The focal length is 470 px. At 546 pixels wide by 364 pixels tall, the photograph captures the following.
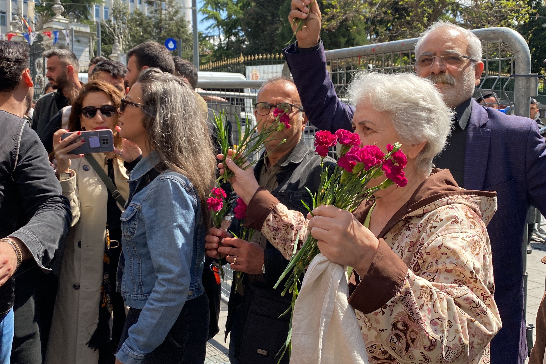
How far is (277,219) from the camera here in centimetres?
188

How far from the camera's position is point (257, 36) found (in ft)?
124

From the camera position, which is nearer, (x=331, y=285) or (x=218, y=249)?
(x=331, y=285)

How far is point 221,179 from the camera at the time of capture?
95.0 inches

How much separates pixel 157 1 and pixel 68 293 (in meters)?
17.8

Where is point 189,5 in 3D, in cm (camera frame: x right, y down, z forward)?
(-1402, -2969, 7888)

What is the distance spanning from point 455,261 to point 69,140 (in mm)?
2065

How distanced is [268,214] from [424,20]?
2027 centimetres

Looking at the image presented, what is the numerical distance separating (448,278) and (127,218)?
137 centimetres

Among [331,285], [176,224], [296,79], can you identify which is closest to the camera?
[331,285]

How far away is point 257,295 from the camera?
7.42 ft

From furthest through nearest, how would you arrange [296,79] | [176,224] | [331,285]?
[296,79] > [176,224] > [331,285]

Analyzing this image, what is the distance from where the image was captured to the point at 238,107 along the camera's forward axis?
425 centimetres

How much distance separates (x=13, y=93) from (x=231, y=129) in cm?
135

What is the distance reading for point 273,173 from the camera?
2.58 metres

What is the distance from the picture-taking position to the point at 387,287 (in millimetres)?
1297

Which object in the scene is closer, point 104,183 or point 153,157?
point 153,157

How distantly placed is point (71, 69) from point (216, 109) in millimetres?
1511

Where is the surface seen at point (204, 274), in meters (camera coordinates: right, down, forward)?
(-0.35, 0.47, 2.40)

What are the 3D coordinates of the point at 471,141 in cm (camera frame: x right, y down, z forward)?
(92, -19, 218)

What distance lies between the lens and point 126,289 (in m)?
2.15

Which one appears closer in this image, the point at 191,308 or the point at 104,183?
the point at 191,308

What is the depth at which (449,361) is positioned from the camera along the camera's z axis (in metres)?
1.29
